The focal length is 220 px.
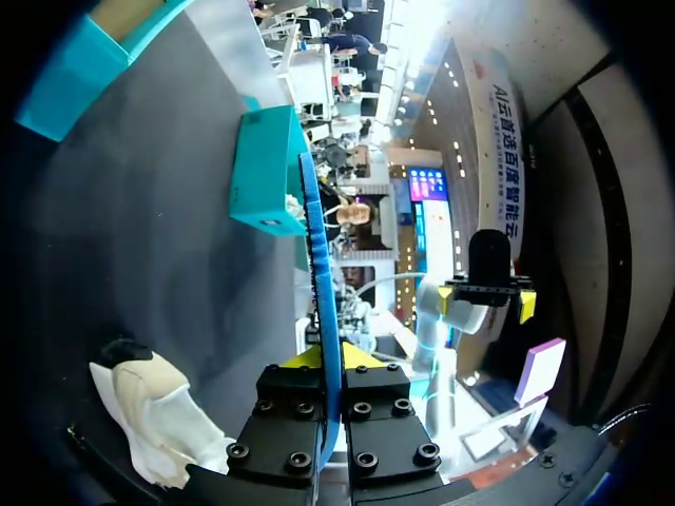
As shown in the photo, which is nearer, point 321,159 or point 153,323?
point 153,323

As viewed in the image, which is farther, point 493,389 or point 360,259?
point 360,259

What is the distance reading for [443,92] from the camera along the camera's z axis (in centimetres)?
519.0

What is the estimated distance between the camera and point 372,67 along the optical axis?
4.421 metres

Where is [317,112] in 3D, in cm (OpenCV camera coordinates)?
(-38.2, -317.5, 410.8)

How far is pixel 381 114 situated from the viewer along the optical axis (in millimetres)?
6154

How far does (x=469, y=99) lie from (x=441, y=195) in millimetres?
3393

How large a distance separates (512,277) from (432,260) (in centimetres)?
697.0

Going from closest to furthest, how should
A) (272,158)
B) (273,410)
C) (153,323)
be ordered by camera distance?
(273,410)
(153,323)
(272,158)

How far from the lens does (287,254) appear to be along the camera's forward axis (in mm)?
976

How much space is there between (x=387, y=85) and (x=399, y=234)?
4.841 metres

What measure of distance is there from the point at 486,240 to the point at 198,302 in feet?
1.563

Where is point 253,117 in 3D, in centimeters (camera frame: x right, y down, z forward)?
(-21.3, -36.5, 46.8)

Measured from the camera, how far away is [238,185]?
1.519 ft

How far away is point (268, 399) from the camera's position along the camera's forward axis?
7.3cm

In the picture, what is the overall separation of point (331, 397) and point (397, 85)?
774.5 centimetres

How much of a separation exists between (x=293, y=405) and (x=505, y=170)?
7.391 meters

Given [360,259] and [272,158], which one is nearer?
[272,158]

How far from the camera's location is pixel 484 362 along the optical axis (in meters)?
4.627

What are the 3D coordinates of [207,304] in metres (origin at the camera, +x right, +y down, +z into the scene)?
(-0.246, 0.088, 0.373)

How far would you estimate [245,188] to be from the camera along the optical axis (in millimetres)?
461

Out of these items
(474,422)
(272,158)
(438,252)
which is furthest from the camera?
(438,252)

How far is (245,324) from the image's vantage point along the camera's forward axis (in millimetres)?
532
